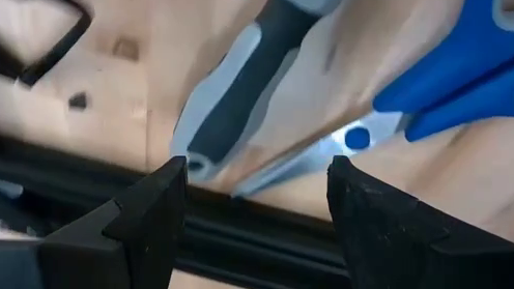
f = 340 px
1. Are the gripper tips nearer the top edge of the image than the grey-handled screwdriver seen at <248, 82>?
no
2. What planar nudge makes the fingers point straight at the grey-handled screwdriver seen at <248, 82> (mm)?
4 millimetres left, 28 millimetres up
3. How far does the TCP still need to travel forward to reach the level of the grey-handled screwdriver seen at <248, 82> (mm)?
9 millimetres
